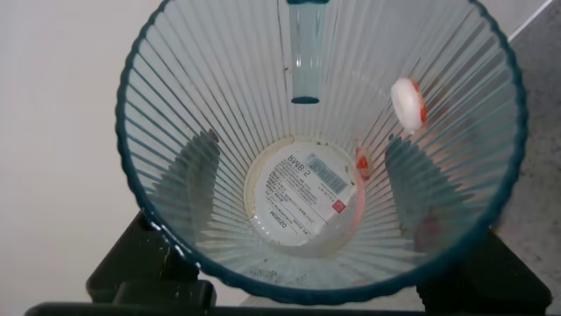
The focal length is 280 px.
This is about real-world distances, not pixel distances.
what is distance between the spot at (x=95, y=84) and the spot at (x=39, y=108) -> ~3.2 in
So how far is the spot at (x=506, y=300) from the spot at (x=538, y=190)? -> ~9.8 in
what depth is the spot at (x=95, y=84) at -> ~13.9 in
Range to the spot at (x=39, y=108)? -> ~14.1 in
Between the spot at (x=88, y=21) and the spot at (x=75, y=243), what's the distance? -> ~12.8 in
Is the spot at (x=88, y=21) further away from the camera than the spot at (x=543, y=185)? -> yes
